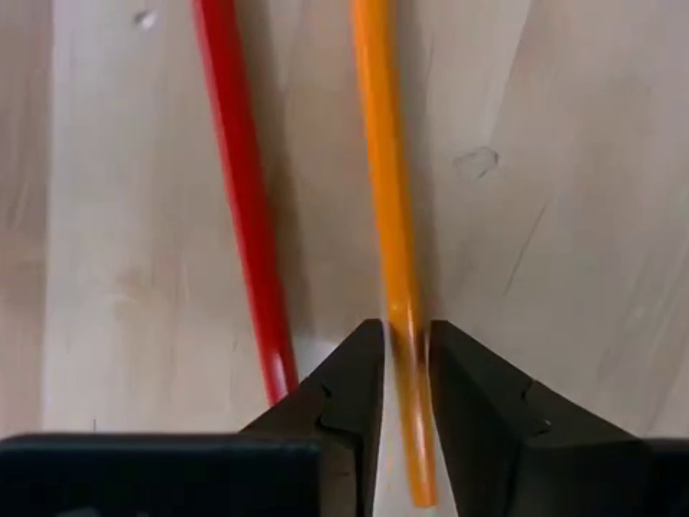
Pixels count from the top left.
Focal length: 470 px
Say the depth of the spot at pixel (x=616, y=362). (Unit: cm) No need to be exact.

~12 cm

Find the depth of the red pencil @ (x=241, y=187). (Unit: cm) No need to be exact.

~9 cm

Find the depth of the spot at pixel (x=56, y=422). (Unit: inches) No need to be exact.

~4 in

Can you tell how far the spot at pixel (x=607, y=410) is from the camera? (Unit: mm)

~121 mm

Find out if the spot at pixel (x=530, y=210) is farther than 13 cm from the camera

no

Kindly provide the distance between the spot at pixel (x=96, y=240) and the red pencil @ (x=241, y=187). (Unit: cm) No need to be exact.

~3 cm

